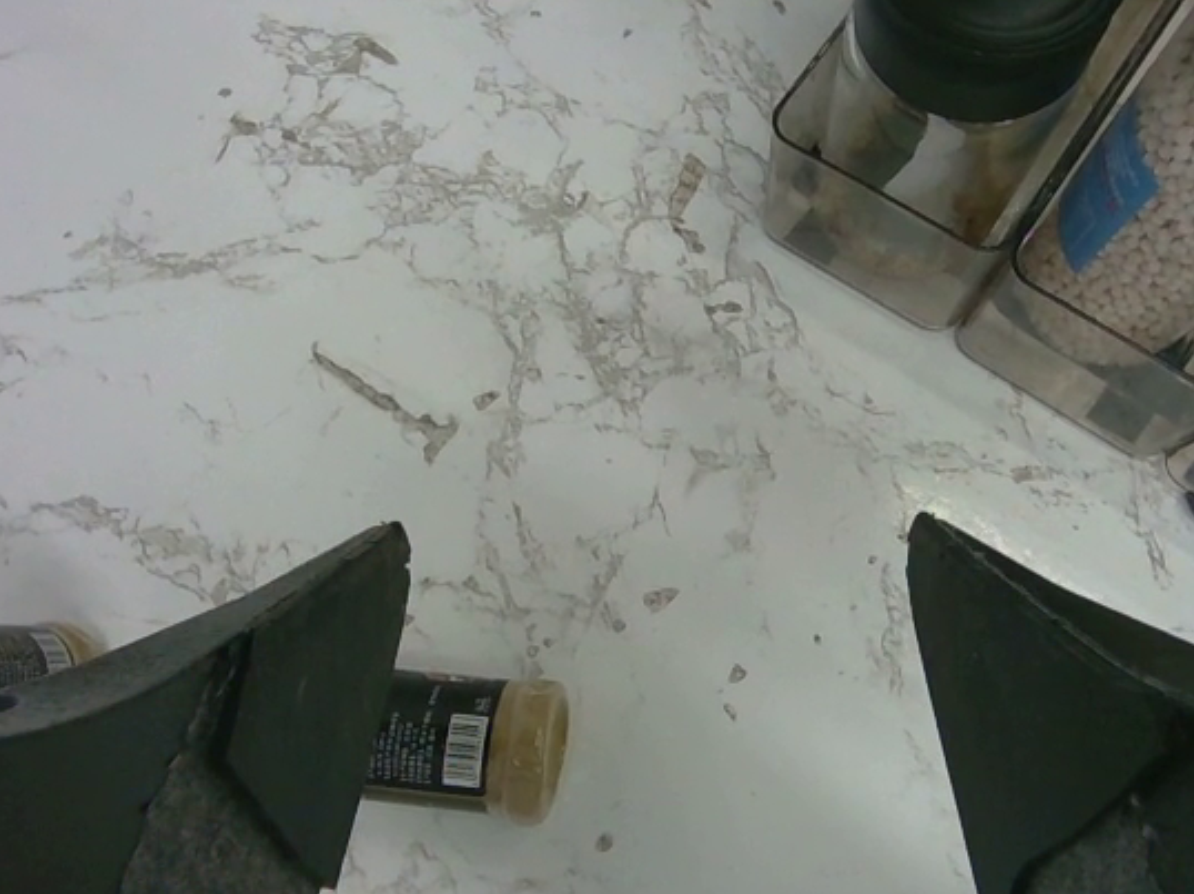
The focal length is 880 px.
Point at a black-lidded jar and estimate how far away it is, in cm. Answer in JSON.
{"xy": [970, 38], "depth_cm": 19.7}
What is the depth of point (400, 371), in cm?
30.4
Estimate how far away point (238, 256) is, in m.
0.319
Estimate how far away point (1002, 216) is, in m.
0.256
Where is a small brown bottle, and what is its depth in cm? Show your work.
Position in the image: (462, 742)
Endpoints: (458, 805), (481, 679)
Apparent size = sqrt((481 - 458)^2 + (805 - 679)^2) = 128 px
Real size ≈ 3.4 cm
Distance from the camera = focal length * real size / apparent size = 880 * 3.4 / 128 = 23.4 cm
